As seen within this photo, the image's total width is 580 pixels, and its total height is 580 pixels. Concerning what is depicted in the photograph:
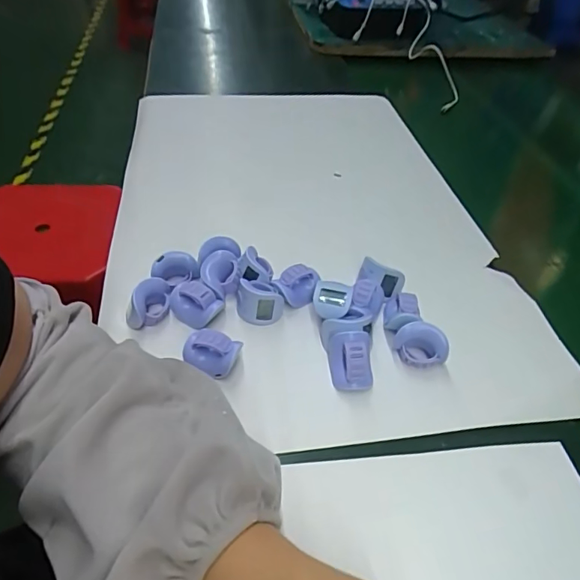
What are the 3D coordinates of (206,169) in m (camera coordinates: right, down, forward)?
(-0.161, -0.231, 0.911)

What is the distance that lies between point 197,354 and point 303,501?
0.12 metres

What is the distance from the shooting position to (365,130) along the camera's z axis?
0.81m

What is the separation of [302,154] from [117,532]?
76.2 cm

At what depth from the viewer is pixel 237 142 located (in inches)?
33.26

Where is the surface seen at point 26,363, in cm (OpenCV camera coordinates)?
(-14.6, 4.1, 26.3)

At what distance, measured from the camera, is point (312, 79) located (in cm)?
86.9

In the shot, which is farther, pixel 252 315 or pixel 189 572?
pixel 252 315

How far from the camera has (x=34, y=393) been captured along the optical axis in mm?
258

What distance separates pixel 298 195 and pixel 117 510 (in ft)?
2.77

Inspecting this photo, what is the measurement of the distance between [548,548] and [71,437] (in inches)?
10.86

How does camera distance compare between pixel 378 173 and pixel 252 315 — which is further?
pixel 378 173

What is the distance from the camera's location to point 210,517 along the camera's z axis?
8.35 inches

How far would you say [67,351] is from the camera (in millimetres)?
270

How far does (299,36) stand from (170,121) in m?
0.28

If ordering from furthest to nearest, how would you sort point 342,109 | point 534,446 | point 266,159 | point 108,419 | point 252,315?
point 266,159, point 342,109, point 252,315, point 534,446, point 108,419

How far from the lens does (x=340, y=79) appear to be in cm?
86.3

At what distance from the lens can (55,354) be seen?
0.879ft

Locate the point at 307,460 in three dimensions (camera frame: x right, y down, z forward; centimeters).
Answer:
(1.1, 11.1, 30.8)

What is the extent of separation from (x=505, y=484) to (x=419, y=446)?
0.184ft

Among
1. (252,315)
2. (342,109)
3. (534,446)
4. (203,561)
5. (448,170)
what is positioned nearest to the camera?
(203,561)

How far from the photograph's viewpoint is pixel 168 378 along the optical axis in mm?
280
